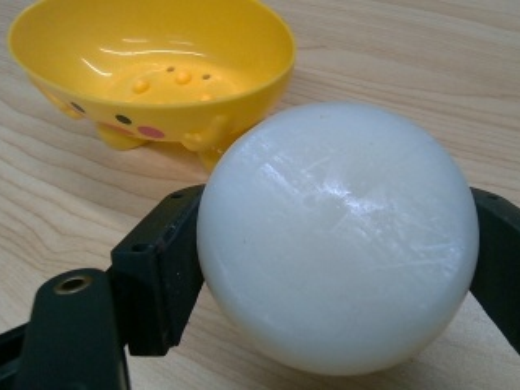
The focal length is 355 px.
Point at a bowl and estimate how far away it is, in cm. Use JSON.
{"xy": [151, 67], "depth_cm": 18.0}
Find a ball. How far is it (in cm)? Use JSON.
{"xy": [338, 236], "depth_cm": 7.1}
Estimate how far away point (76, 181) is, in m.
0.18
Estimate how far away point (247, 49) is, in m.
0.16
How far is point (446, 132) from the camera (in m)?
0.18
